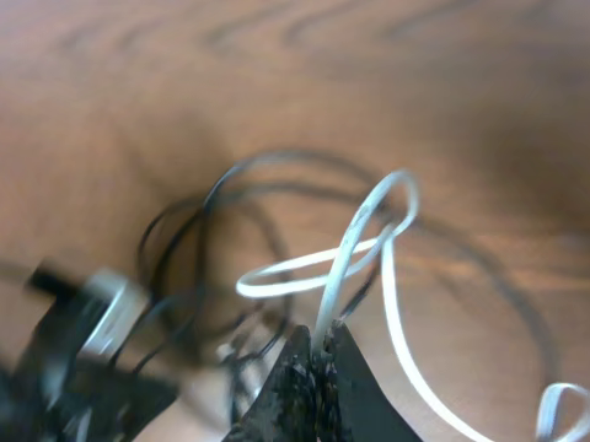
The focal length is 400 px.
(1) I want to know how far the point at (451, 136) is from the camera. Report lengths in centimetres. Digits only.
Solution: 35.6
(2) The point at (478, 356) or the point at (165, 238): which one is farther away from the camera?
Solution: point at (165, 238)
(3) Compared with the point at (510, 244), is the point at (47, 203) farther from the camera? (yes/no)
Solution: yes
